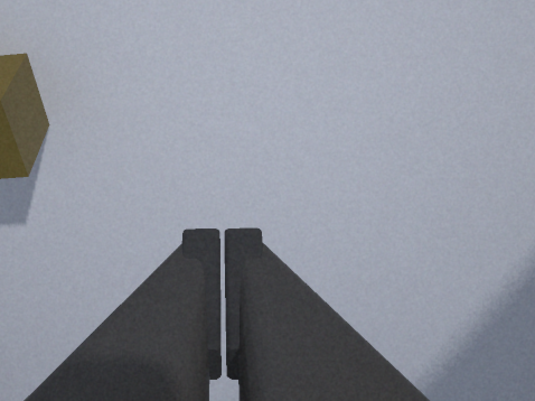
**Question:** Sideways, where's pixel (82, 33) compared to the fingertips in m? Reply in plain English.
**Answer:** Just about 0.05m to the left.

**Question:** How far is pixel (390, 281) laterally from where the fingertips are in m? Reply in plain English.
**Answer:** About 0.08m to the right, I think.

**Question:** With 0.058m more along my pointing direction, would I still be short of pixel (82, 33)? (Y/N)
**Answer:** Y

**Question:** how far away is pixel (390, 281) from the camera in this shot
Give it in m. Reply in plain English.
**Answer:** I'd estimate 0.28m.

